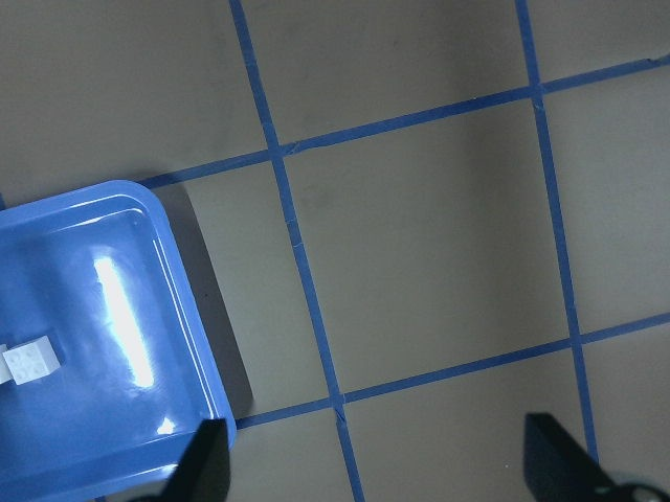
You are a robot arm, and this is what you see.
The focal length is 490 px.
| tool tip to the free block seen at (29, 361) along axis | 0.257 metres |
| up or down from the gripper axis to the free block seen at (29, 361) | down |
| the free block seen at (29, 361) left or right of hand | left |
